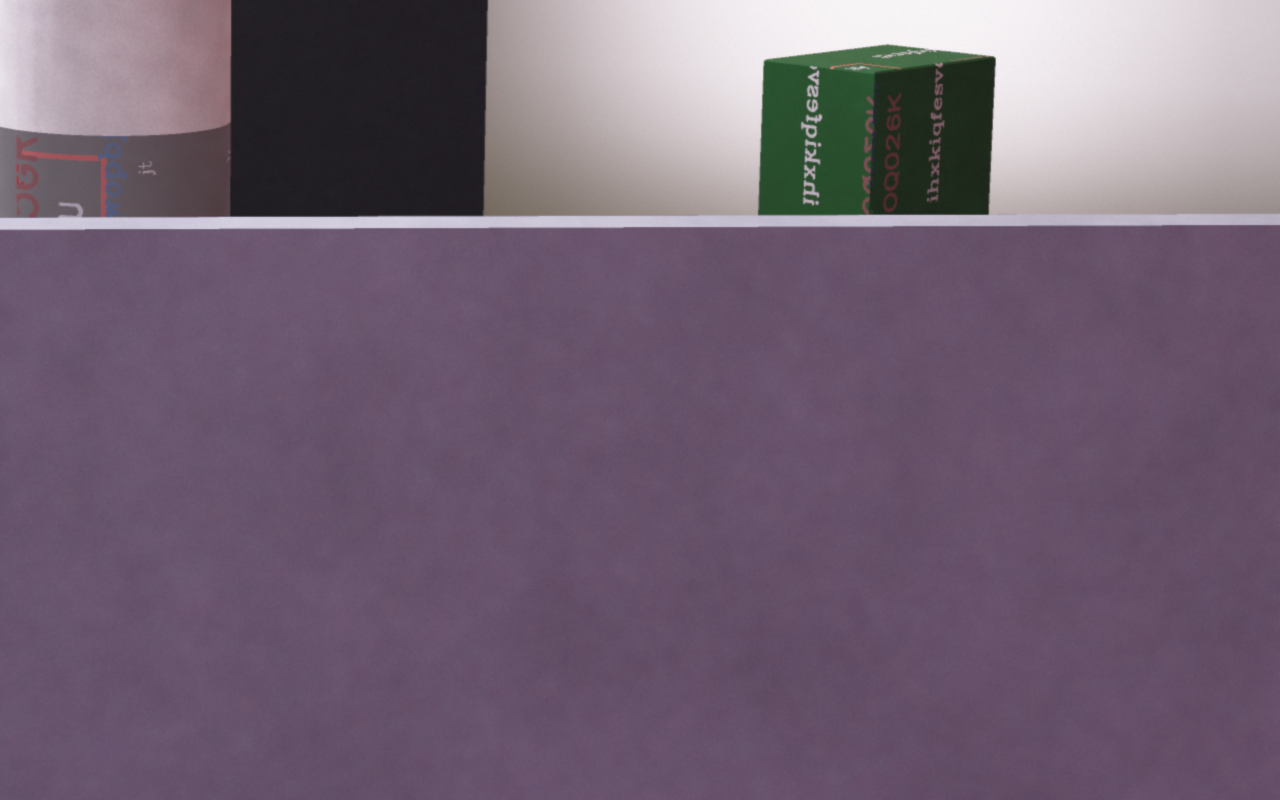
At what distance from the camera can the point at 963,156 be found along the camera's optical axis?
5.458ft

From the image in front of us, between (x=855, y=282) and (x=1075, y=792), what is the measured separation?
0.172m

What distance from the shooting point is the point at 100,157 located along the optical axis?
1337 mm

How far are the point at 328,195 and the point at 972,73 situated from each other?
1.488m

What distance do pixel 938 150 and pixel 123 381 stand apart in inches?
25.69

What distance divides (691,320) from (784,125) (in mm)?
553

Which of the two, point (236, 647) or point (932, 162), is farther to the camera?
point (932, 162)

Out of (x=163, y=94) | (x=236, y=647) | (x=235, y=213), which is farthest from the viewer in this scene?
(x=235, y=213)

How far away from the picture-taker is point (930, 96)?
1.637 m

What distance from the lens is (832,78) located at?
1.615 m

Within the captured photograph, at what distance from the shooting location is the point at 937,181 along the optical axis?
1651 mm

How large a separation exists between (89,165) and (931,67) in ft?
1.437

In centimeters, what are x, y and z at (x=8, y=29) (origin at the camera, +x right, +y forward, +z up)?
(-22.1, 134.0, 13.0)

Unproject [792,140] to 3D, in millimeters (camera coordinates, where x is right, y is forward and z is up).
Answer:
(65, 1633, 111)

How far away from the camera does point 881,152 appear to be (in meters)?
1.614

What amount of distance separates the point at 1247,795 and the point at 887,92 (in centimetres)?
52.5

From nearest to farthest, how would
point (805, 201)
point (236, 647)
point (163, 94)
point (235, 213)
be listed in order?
point (236, 647) → point (163, 94) → point (805, 201) → point (235, 213)

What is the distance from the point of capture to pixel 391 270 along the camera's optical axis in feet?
3.516

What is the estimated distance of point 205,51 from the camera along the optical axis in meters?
1.351

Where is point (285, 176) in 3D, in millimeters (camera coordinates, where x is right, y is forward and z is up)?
(-285, 3083, 180)

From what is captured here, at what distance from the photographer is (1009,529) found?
1.123 metres

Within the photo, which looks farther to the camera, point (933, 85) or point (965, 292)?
point (933, 85)
